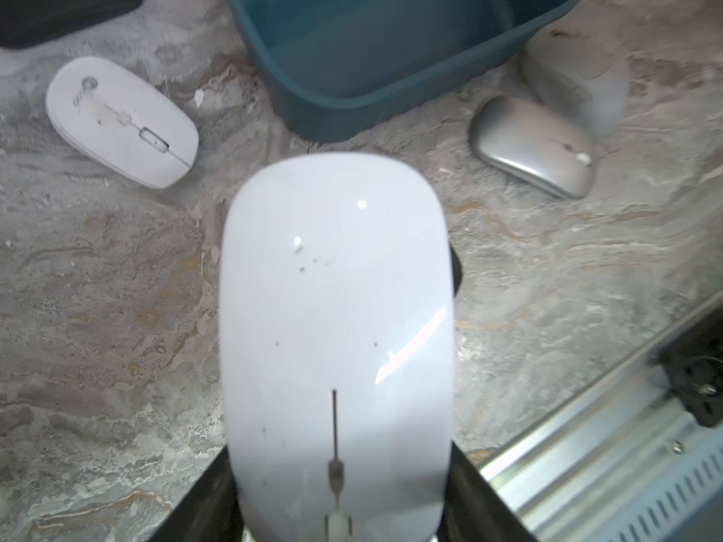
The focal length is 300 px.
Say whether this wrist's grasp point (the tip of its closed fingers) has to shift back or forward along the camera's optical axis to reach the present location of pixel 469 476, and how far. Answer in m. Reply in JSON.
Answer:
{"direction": "back", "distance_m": 0.019}

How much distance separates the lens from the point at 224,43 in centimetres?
22.8

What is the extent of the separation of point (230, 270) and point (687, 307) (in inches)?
15.37

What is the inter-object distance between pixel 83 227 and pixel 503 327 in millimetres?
319

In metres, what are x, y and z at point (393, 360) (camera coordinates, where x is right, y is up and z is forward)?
(0.007, -0.018, 0.065)

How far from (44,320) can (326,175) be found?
0.783 ft

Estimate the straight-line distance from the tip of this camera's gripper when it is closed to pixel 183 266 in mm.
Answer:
173

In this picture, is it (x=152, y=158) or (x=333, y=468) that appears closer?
(x=333, y=468)

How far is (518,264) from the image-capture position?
0.858ft

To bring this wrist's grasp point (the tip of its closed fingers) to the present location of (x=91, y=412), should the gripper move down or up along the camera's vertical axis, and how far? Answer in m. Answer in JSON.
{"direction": "down", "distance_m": 0.036}

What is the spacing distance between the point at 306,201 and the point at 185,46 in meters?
0.24

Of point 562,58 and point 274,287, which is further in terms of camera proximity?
point 562,58

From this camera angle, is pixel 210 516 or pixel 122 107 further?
pixel 122 107

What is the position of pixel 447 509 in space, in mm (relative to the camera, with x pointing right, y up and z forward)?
(22, -58, 80)

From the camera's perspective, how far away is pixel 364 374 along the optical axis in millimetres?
64

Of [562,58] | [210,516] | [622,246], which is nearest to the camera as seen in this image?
[210,516]

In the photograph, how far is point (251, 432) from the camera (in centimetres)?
6.4

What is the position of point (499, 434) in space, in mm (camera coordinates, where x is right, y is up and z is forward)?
(106, -119, 244)

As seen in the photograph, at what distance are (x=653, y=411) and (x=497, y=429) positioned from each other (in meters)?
0.14

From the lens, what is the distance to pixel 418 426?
0.07m

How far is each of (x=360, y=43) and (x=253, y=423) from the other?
0.27m

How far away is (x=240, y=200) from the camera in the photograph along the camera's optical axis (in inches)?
2.71

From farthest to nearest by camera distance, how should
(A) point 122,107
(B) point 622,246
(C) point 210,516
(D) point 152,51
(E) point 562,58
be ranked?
(B) point 622,246, (E) point 562,58, (D) point 152,51, (A) point 122,107, (C) point 210,516

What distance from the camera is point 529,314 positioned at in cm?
25.9

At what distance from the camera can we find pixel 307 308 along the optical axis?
6.4 cm

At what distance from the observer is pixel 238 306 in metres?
0.07

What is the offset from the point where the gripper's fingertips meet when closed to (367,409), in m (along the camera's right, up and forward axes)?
(0.008, 0.025, -0.030)
